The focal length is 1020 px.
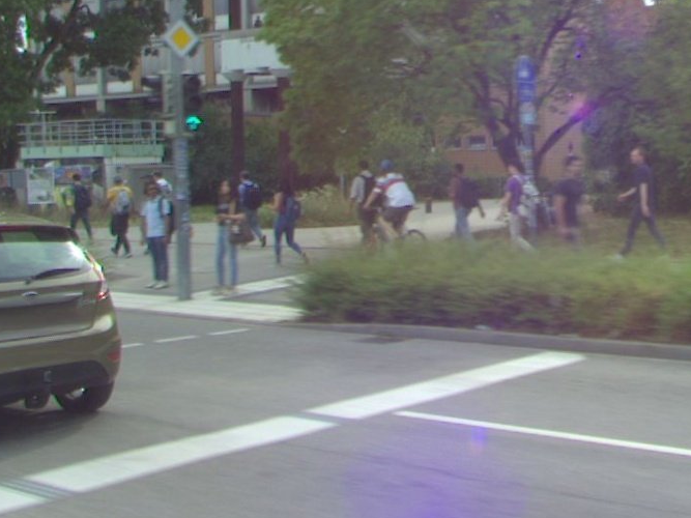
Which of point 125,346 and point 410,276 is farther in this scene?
point 410,276

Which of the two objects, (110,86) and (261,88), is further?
(110,86)

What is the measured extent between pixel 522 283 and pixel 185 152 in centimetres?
3840

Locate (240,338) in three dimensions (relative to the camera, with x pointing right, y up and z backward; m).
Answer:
(-1.08, -0.82, -11.53)

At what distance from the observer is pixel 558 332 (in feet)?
33.5

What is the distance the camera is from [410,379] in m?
8.63

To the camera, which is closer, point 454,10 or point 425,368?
point 425,368

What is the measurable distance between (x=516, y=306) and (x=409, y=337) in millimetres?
1198

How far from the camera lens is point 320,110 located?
20.0m

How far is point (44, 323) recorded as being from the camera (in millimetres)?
6677

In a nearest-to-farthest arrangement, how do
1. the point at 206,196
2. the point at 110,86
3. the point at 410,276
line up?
the point at 410,276 < the point at 206,196 < the point at 110,86

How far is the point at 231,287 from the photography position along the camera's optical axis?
51.2 ft

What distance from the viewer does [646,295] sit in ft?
31.5

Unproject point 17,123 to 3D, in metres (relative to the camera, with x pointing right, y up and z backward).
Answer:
(-12.89, 5.29, -43.59)

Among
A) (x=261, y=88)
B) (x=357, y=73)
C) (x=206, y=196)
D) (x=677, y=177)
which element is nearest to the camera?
(x=357, y=73)

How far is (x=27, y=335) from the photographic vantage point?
6565 millimetres

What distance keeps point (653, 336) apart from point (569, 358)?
41.6 inches

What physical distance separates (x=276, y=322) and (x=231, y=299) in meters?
2.44

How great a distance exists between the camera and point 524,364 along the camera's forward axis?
909 cm

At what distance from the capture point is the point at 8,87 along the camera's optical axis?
4394cm

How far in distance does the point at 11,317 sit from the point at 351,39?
11514 millimetres

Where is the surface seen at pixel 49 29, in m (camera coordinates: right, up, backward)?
(-14.47, 11.10, -53.71)

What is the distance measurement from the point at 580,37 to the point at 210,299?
969 cm
